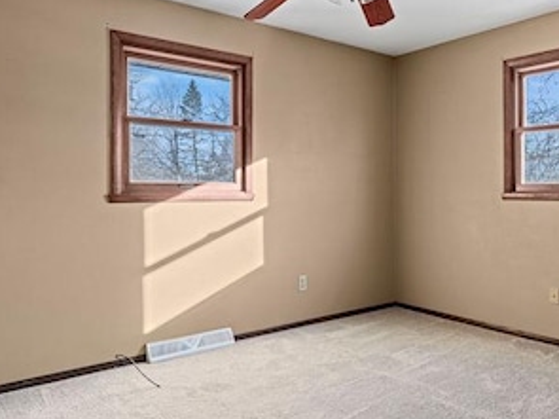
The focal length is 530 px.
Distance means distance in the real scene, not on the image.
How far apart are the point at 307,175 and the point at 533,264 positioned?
1.92m

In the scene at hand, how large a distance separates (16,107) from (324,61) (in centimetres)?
251

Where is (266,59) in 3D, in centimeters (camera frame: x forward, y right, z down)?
(424, -9, -120)

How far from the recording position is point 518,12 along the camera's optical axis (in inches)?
150

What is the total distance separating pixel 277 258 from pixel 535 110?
235cm

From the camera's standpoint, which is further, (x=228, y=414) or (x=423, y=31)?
(x=423, y=31)

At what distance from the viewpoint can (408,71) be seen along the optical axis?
495 cm

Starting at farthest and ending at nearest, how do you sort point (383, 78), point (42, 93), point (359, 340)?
1. point (383, 78)
2. point (359, 340)
3. point (42, 93)

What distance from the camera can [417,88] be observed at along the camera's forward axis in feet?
16.0

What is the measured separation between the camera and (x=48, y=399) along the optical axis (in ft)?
10.1

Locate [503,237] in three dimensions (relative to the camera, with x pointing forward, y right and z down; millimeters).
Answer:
(4193, 1803, 225)

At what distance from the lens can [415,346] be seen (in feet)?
12.8

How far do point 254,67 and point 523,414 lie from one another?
118 inches

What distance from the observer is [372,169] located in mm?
4986

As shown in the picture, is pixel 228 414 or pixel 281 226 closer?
pixel 228 414

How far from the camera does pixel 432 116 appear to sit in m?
4.72

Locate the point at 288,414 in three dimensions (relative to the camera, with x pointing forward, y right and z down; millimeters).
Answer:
(2797, 59, 1054)

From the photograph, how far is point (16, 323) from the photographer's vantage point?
3.22 m

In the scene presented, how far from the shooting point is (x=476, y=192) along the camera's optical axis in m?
4.38

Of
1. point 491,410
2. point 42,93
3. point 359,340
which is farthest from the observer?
point 359,340

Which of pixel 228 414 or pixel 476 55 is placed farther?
pixel 476 55

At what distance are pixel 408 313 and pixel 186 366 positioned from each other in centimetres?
220

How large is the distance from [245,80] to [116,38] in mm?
1013
